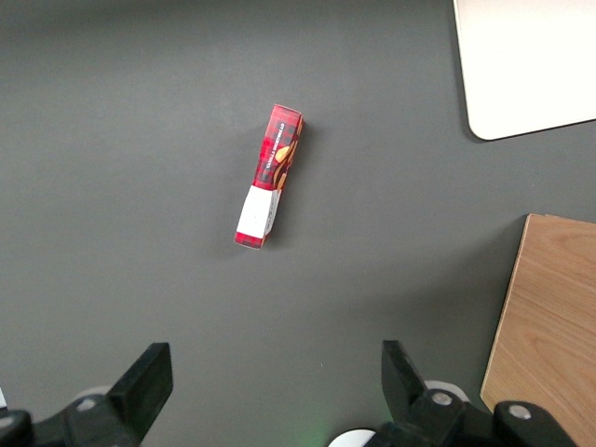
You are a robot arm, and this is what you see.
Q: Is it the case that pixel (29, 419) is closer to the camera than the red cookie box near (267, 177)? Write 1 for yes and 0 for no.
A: 1
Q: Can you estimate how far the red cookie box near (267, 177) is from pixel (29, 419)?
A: Estimated: 43.4 cm.
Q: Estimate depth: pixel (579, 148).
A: Maybe 59.7 cm.
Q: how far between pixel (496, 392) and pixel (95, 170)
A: Looks like 79.0 cm.
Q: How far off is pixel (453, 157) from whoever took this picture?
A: It's about 60.6 cm away.
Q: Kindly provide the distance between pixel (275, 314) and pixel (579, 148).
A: Close to 59.1 cm.
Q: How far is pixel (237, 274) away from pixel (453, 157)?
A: Roughly 42.6 cm in a straight line.
